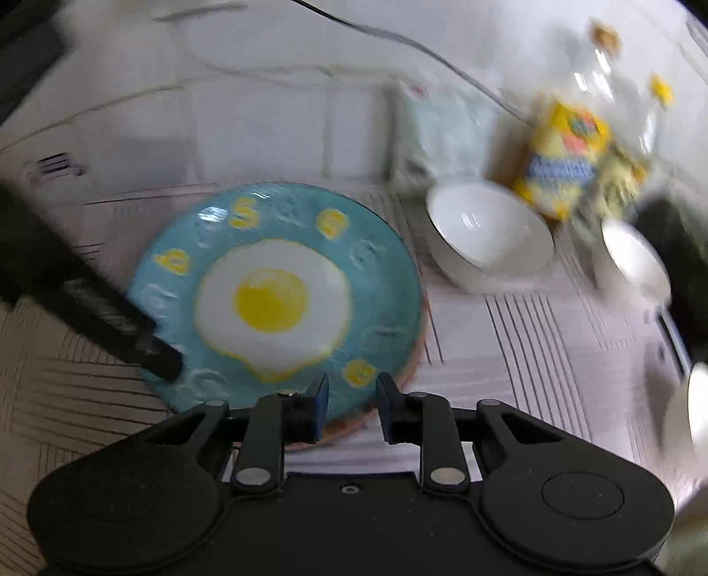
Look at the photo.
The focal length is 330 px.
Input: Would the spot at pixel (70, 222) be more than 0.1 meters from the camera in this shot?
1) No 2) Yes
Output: 2
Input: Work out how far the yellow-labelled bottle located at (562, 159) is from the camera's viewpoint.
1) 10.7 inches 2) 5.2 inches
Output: 1
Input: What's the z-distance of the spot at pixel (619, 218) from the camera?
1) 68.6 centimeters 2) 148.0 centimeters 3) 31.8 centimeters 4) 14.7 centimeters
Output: 3
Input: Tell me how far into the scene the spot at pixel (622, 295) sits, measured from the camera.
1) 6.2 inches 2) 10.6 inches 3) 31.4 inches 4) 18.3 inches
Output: 2
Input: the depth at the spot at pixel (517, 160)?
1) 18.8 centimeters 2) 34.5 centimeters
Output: 2
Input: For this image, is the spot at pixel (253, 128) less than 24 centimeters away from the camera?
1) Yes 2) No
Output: 2
